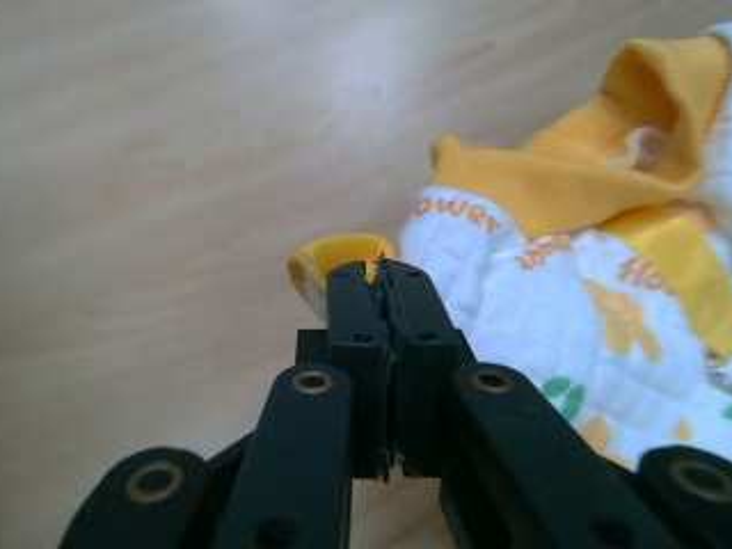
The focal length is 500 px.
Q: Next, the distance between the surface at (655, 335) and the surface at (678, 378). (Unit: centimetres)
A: Approximately 1.2 centimetres.
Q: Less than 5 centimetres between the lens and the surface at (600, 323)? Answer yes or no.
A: No
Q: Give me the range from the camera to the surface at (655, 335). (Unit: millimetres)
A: About 133 millimetres.
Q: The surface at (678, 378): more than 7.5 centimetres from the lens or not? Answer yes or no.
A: Yes
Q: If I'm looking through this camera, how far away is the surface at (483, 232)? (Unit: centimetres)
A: I'd say 11.9 centimetres.
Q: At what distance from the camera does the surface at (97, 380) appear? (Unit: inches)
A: Maybe 5.9 inches.
